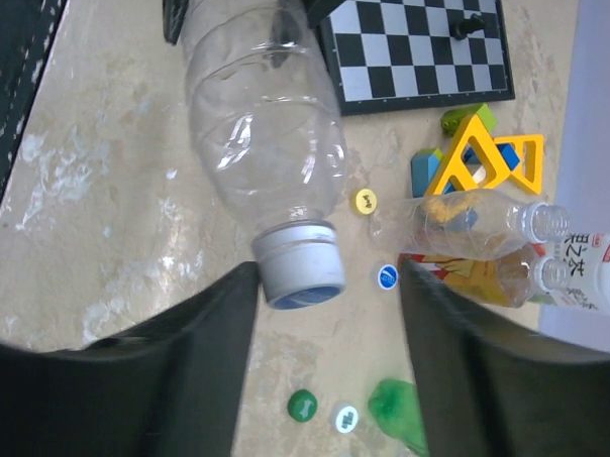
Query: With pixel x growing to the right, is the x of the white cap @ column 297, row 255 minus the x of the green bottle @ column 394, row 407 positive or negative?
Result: negative
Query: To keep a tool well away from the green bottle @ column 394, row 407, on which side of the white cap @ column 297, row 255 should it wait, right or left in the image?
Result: left
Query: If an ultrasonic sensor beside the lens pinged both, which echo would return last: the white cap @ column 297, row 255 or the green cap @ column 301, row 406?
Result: the green cap
